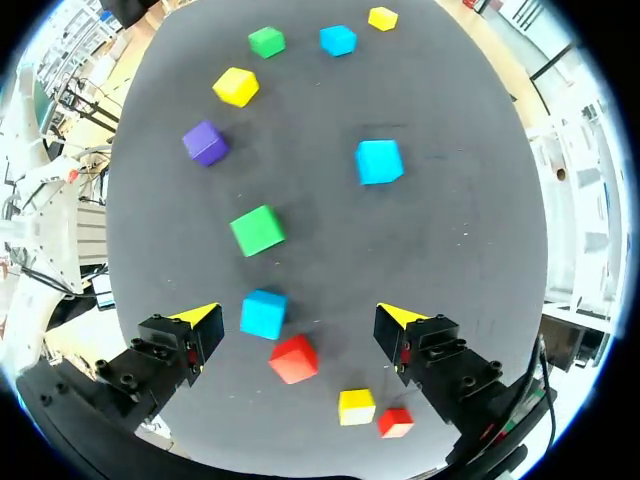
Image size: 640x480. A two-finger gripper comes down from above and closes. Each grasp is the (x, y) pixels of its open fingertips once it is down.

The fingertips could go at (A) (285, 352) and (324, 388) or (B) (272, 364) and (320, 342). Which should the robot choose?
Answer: B

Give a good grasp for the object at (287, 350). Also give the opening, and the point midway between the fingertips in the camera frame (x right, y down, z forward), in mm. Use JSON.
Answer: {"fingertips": [[262, 363], [330, 342]], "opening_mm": 70, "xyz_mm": [-11, 112, 172]}

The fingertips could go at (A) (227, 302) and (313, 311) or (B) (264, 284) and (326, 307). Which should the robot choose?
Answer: A

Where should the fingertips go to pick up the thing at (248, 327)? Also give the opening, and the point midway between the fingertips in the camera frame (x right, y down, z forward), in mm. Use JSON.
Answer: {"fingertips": [[239, 302], [298, 316]], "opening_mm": 53, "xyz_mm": [-34, 67, 174]}

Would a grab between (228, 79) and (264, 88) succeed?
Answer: Yes

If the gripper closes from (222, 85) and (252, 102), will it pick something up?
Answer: Yes

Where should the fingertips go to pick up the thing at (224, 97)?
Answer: [[225, 115], [259, 73]]

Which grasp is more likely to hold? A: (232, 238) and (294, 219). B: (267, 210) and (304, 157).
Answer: A

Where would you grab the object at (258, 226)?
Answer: [[237, 246], [291, 218]]

